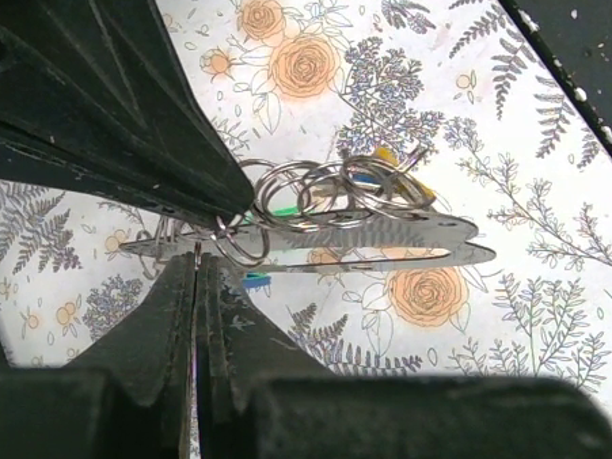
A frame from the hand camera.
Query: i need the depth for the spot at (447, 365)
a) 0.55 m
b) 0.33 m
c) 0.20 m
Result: b
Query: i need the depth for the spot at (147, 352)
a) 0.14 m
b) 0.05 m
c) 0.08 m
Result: c
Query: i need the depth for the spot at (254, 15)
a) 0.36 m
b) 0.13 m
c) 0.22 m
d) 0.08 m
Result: a
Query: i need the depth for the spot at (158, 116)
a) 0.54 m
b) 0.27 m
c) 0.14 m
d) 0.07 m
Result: c
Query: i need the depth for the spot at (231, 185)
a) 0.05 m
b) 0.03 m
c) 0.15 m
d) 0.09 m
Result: c
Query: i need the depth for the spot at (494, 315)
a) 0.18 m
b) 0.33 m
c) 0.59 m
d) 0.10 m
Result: b
